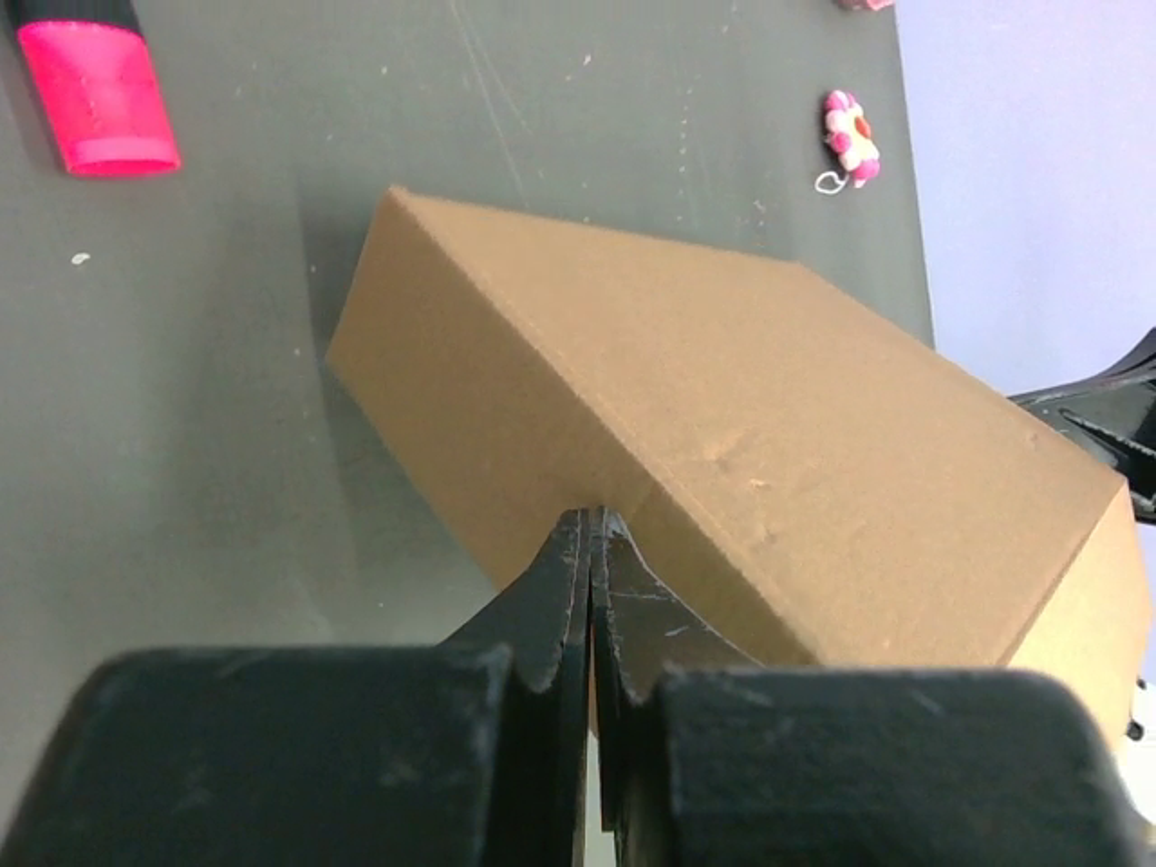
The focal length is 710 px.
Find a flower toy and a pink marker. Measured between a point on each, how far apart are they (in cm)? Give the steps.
Flower toy: pixel (849, 130), depth ≈ 51.2 cm
Pink marker: pixel (85, 49), depth ≈ 16.8 cm
Offset across the image ≈ 33.9 cm
Depth offset = 51.2 − 16.8 = 34.4 cm
Distance = √(offset across the image² + depth offset²) = √(33.9² + 34.4²) = 48.3 cm
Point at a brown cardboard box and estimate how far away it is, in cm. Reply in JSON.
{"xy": [849, 504], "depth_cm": 16.3}
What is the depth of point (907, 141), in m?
0.660
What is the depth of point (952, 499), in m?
0.193
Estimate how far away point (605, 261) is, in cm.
22.0
